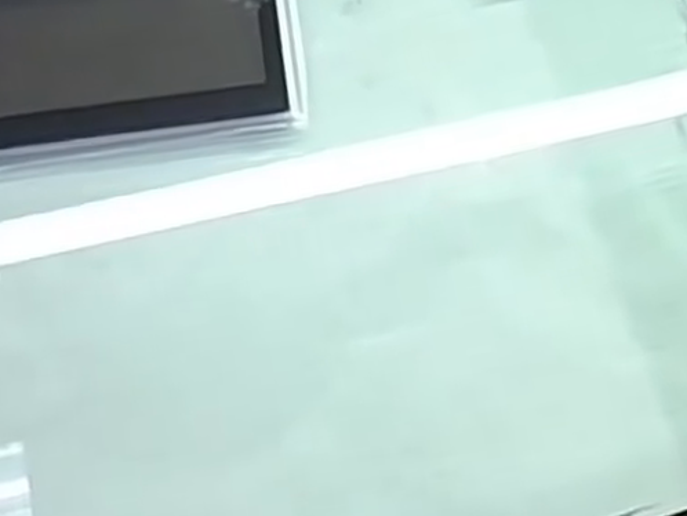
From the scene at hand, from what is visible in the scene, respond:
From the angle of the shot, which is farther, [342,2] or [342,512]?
[342,2]

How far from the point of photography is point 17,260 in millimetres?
264

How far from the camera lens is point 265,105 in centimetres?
27.2

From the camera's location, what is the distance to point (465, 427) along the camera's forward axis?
0.834 ft

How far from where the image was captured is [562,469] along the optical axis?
9.89 inches

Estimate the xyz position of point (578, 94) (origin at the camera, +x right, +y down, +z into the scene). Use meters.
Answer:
(0.061, -0.043, 0.276)

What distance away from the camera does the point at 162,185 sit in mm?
272

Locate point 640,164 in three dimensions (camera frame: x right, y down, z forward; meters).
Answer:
(0.075, -0.024, 0.271)

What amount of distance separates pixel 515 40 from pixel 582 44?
1.8cm

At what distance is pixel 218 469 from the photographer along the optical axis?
0.25 metres

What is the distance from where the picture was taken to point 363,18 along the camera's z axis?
0.28 m

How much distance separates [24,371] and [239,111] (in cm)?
8.4

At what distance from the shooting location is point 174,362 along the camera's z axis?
0.26m

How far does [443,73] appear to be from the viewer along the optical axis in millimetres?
278

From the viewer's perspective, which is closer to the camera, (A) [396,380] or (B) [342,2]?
(A) [396,380]

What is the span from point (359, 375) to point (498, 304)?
38mm

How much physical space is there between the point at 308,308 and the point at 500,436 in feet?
0.18

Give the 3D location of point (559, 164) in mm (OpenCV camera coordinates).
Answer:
(55, -24, 270)

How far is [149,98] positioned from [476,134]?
0.09 metres

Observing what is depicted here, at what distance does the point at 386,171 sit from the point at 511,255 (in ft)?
0.12

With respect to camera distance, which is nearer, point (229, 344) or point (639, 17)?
point (229, 344)
